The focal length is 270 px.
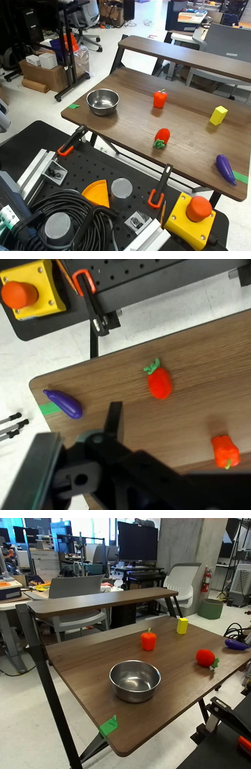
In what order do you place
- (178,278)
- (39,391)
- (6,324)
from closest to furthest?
(178,278) → (39,391) → (6,324)

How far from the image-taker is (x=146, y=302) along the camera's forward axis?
1.140 m

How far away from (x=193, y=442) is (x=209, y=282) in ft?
2.456

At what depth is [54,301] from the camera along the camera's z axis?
16.98 inches

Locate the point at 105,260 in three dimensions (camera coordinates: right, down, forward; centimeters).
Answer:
(-3.0, -19.9, 44.2)

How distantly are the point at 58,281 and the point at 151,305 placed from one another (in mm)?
729

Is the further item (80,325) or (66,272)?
(80,325)

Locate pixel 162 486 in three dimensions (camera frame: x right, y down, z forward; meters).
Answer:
(0.011, 0.030, 0.081)

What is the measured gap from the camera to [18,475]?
96 millimetres

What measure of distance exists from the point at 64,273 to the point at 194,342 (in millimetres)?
254

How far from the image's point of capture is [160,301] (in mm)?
1127

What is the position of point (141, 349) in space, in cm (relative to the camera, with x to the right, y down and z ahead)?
(3.1, -6.6, 51.8)

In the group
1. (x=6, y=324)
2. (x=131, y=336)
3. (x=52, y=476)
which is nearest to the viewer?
(x=52, y=476)

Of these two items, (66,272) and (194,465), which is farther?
(194,465)

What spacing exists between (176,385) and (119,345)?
0.727 metres

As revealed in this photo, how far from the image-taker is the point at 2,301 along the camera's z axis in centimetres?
50.1

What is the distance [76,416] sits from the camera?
55.8 centimetres

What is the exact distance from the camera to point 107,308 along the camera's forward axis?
47.2 cm

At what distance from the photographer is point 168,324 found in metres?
1.156

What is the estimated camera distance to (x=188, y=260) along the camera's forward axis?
1.389ft

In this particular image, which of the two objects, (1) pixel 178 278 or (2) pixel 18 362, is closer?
(1) pixel 178 278

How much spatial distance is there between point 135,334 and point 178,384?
70.0 centimetres

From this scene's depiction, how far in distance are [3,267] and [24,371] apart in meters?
0.953
